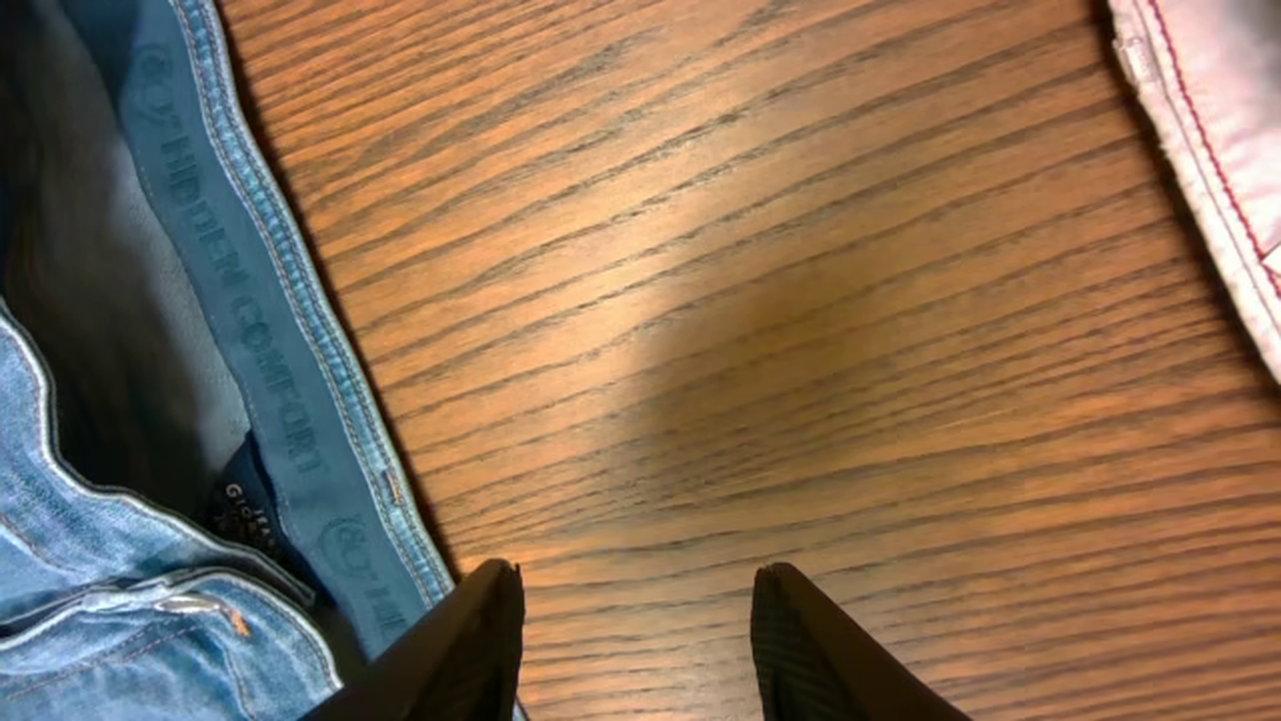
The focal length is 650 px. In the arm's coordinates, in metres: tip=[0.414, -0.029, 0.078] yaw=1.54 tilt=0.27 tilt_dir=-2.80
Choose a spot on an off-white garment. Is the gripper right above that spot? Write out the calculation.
Off-white garment: pixel (1197, 47)
Going straight down, the gripper lands at: (666, 429)
Offset right in the image: about 0.111 m
Offset up in the image: about 0.092 m
Image right, in the arm's axes = (cos(yaw), sin(yaw)) = (cos(1.54), sin(1.54)) = (0.031, 1.000)
Image up, in the arm's axes = (-sin(yaw), cos(yaw)) = (-1.000, 0.031)
Move = offset right * image right + offset up * image up = 0.111 * (0.031, 1.000) + 0.092 * (-1.000, 0.031) = (-0.089, 0.114) m
Target = tip + move = (0.414, -0.029) + (-0.089, 0.114) = (0.325, 0.085) m
Distance to move = sqrt((-0.089)^2 + 0.114^2) = 0.145 m
Lined up (within 0.02 m)? 0.145 >= 0.02, so no
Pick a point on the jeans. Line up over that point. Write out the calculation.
Jeans: pixel (221, 553)
Going straight down, the gripper lands at: (666, 429)
Offset right in the image: about -0.124 m
Offset up in the image: about -0.037 m
Image right, in the arm's axes = (cos(yaw), sin(yaw)) = (cos(1.54), sin(1.54)) = (0.031, 1.000)
Image up, in the arm's axes = (-sin(yaw), cos(yaw)) = (-1.000, 0.031)
Move = offset right * image right + offset up * image up = -0.124 * (0.031, 1.000) + (-0.037) * (-1.000, 0.031) = (0.033, -0.125) m
Target = tip + move = (0.414, -0.029) + (0.033, -0.125) = (0.447, -0.154) m
Distance to move = sqrt(0.033^2 + (-0.125)^2) = 0.129 m
Lined up before the move (within 0.02 m)? 0.129 >= 0.02, so no
